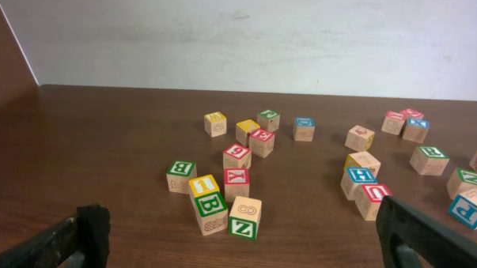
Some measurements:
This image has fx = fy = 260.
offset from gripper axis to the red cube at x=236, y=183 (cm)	0.2 right and 12.5 down
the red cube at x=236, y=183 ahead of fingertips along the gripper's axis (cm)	17.6
